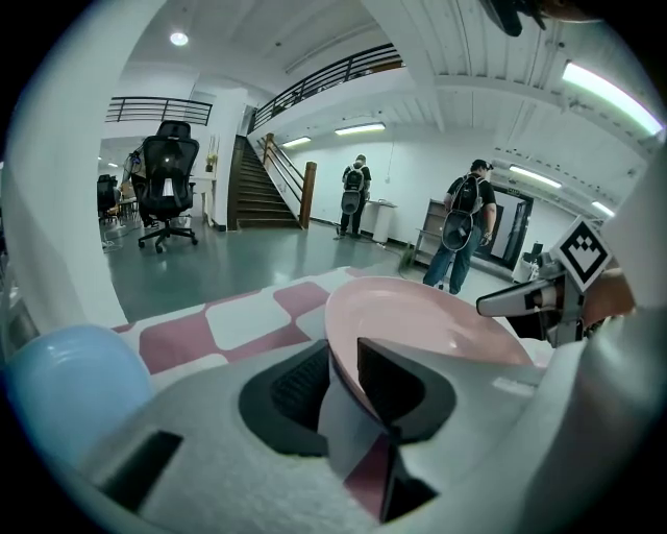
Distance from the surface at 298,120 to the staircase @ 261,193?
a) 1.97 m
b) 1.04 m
a)
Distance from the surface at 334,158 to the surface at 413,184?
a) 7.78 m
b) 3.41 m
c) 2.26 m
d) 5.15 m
c)
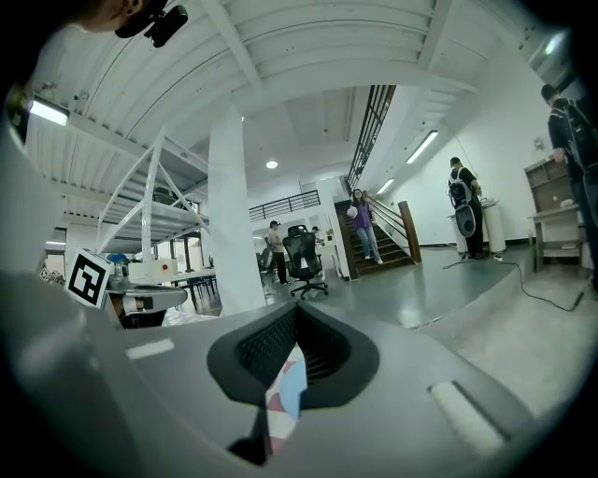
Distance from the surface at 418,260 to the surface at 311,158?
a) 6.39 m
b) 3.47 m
a)
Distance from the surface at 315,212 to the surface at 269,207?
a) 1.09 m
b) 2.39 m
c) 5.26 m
b)
